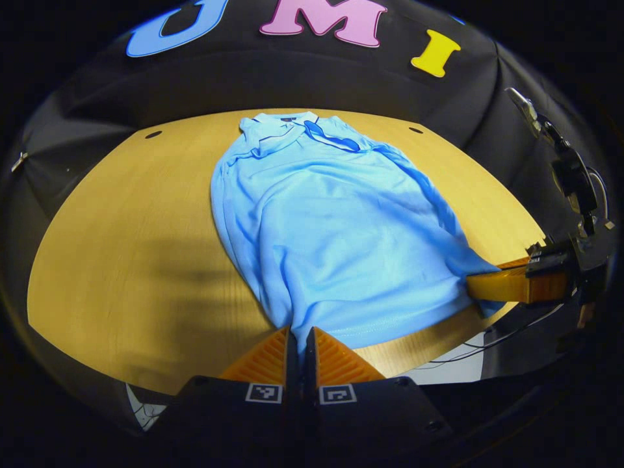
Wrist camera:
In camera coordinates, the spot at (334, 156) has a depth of 0.318 m.
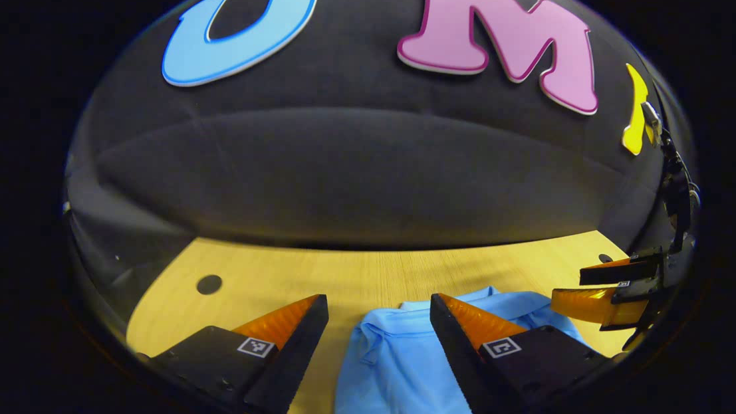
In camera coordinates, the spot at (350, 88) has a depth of 0.171 m.
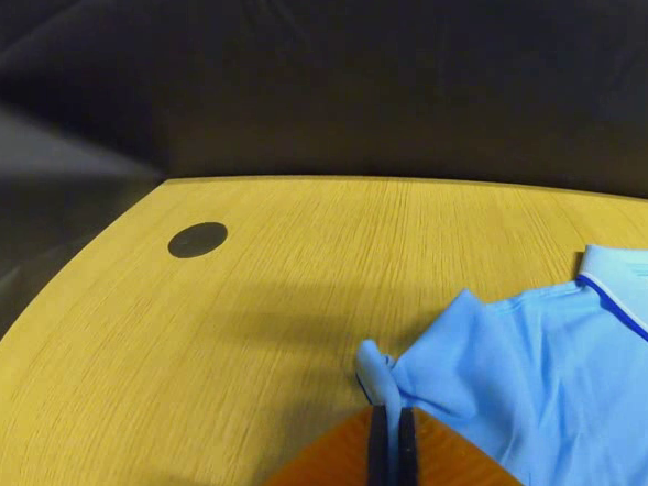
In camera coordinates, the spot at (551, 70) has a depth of 0.203 m.
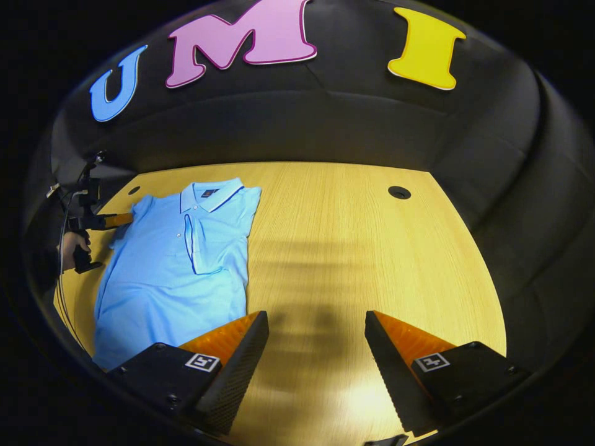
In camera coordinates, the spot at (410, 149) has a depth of 0.447 m.
